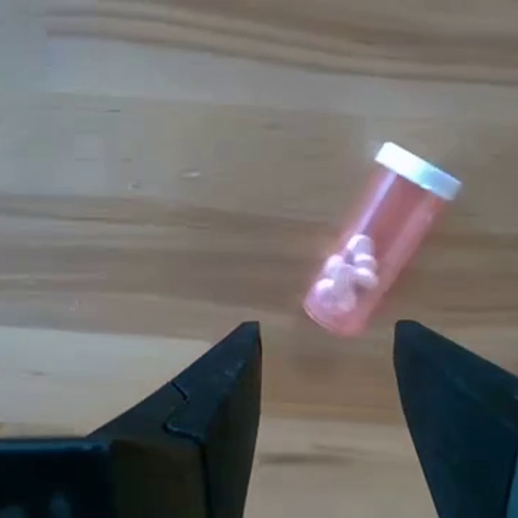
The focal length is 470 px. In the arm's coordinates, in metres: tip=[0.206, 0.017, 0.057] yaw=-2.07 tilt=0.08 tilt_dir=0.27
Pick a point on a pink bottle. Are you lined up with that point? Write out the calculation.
Pink bottle: at (376, 241)
Going straight down, the gripper lands at: (330, 252)
Offset right in the picture: about 0.017 m
Offset up in the picture: about 0.005 m
Picture right, in the arm's axes = (cos(yaw), sin(yaw)) = (cos(-2.07), sin(-2.07)) = (-0.479, -0.878)
Picture up, in the arm's axes = (-sin(yaw), cos(yaw)) = (0.878, -0.479)
Move = offset right * picture right + offset up * picture up = 0.017 * (-0.479, -0.878) + 0.005 * (0.878, -0.479) = (-0.004, -0.017) m
Goal = tip + move = (0.206, 0.017) + (-0.004, -0.017) = (0.202, 0.000) m
Distance to move = sqrt((-0.004)^2 + (-0.017)^2) = 0.017 m
Lined up (within 0.02 m)? 0.017 < 0.02, so yes
